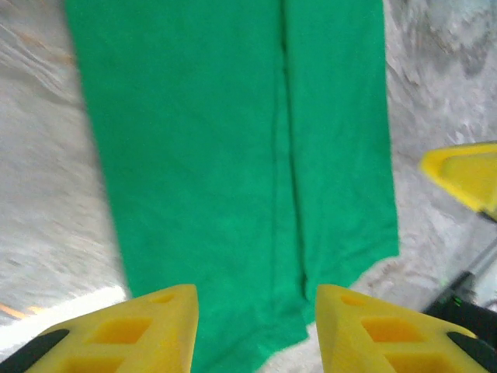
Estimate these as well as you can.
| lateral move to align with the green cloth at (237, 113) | left: 0.011 metres |
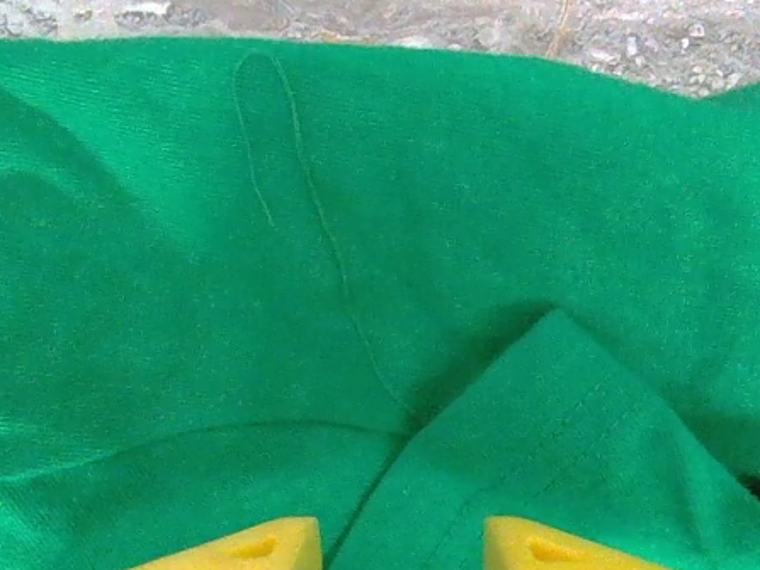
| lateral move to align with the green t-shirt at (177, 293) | left: 0.043 metres |
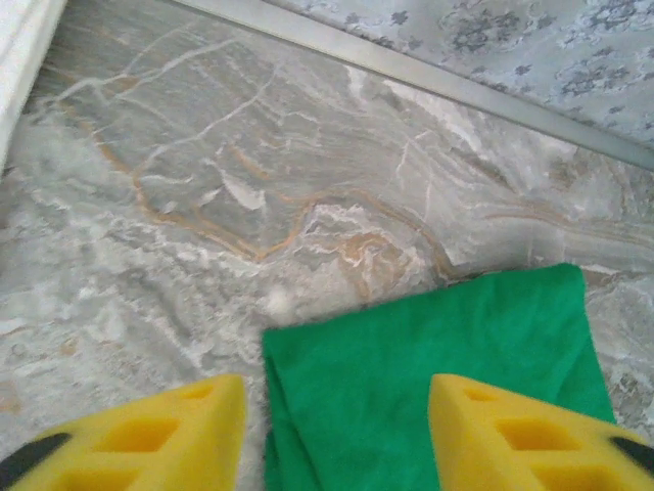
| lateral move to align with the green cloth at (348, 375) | right: 0.007 metres |
